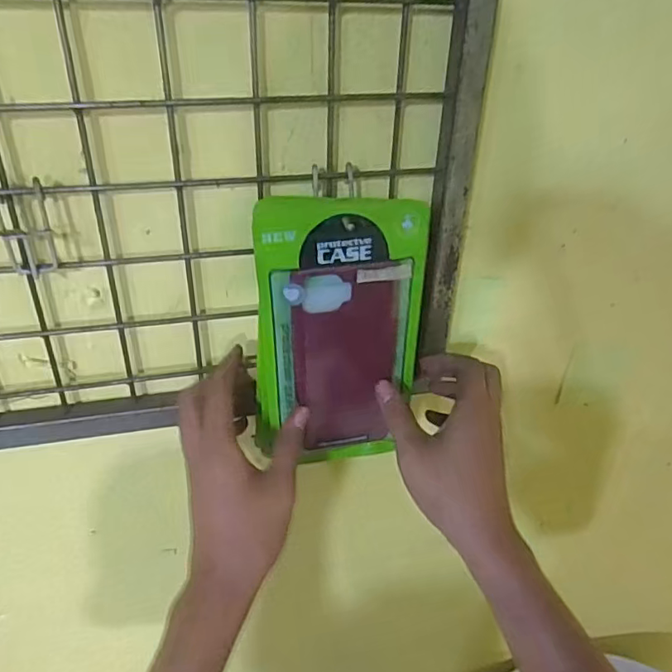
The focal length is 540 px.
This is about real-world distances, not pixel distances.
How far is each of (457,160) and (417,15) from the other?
0.307ft

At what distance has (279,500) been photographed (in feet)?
1.144

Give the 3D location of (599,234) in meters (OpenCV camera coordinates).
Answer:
(0.225, -0.086, 0.464)

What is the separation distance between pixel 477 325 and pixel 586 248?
112 millimetres

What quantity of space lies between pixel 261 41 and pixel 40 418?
310 millimetres

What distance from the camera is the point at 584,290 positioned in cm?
49.2

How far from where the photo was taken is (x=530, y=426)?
576 mm

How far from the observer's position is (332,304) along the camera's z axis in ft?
1.198

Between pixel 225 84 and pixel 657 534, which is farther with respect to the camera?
pixel 657 534

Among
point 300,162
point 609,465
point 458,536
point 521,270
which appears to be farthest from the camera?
point 609,465

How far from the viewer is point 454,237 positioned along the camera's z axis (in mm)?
400

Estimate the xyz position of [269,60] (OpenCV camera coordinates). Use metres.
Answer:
(-0.041, -0.170, 0.337)

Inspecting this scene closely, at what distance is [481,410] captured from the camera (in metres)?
0.374

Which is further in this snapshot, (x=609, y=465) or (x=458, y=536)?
(x=609, y=465)

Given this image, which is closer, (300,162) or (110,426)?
(300,162)

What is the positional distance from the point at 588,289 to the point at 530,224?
0.095m

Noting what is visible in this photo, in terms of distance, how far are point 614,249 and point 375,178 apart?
0.782 feet

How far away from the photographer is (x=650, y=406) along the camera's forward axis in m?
0.601

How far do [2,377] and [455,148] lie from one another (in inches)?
14.30

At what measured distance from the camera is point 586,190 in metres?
0.444

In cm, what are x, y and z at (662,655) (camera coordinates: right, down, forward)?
(60.1, 58.9, 100.3)

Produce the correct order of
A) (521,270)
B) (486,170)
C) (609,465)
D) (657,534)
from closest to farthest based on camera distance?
(486,170) → (521,270) → (609,465) → (657,534)

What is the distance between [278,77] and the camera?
34.1 cm
